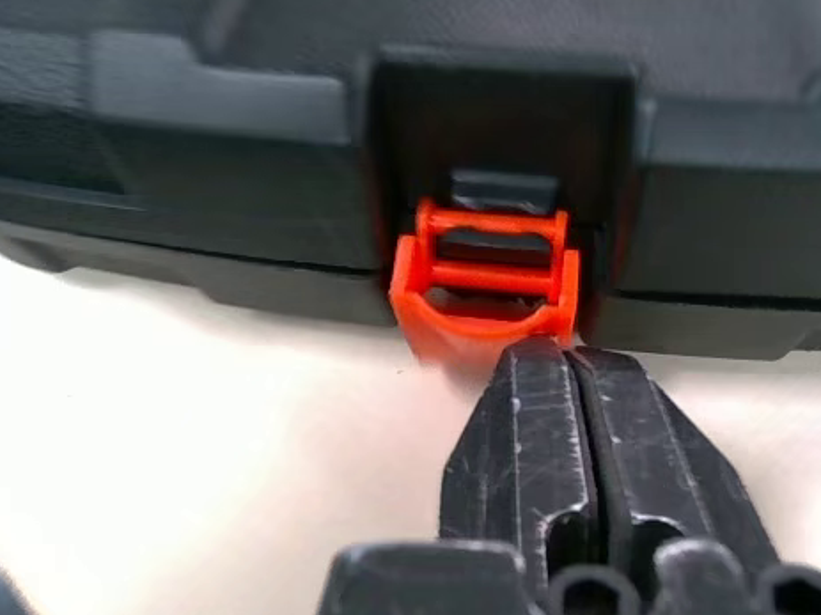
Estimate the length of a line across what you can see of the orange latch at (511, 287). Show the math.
Real size ≈ 2.6 cm
Endpoints: (393, 277), (577, 294)
Size in pixels = √((577 − 393)² + (294 − 277)²) = 185 px
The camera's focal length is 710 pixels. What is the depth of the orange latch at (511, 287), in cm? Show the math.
Depth = focal length × real size / size in pixels = 710 × 2.6 / 185 = 10.0 cm
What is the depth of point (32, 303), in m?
0.135
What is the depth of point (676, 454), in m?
0.066
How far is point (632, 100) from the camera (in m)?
0.086
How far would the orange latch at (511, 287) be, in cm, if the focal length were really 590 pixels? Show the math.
Depth = focal length × real size / size in pixels = 590 × 2.6 / 185 = 8.3 cm
